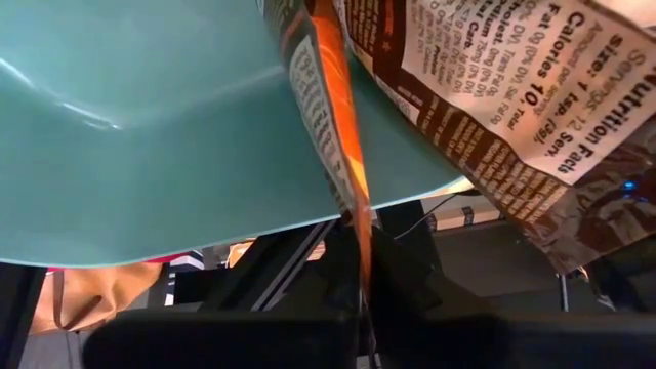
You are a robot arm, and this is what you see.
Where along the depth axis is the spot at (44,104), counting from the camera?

About 16.3 centimetres

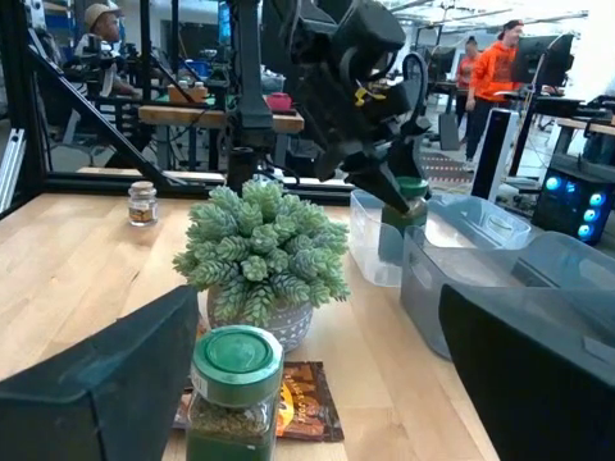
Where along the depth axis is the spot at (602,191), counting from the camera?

About 353.7 centimetres

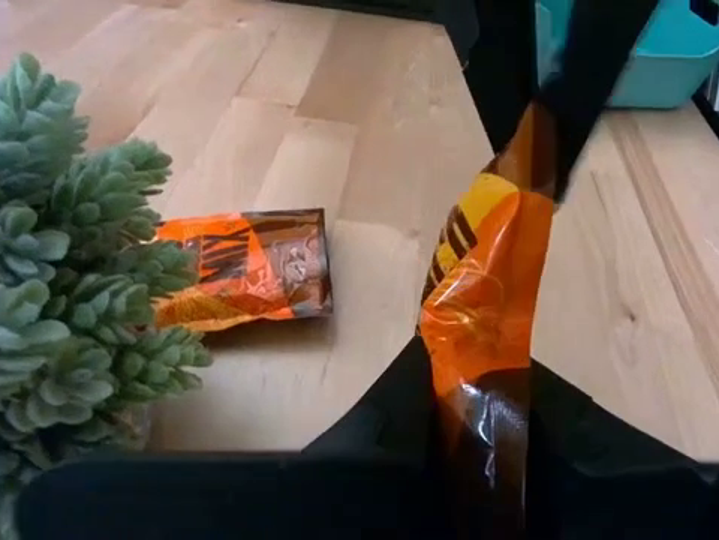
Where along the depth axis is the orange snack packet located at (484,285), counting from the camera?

About 7.5 centimetres

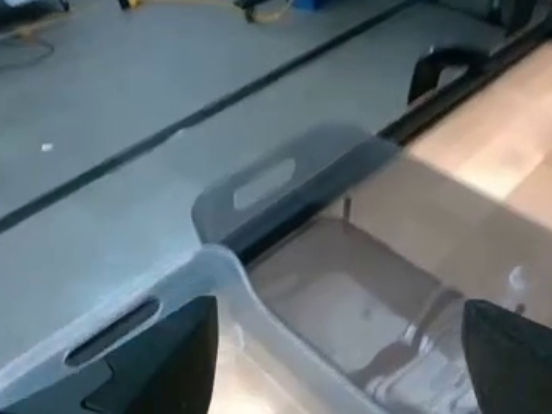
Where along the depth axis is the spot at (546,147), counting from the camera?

About 46.1 centimetres

